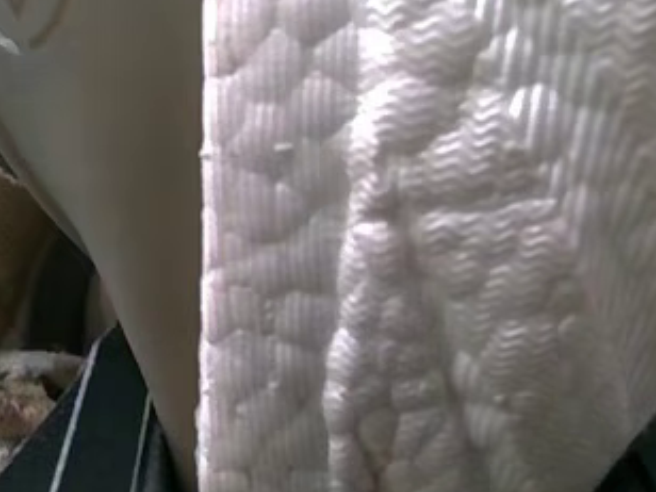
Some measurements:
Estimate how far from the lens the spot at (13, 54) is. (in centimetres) 6.7 centimetres
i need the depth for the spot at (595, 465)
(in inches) 2.6 inches
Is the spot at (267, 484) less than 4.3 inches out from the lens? yep
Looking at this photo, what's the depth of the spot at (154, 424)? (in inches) 2.7 inches
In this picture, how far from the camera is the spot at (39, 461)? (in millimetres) 64 millimetres
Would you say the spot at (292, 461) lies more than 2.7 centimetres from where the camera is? yep
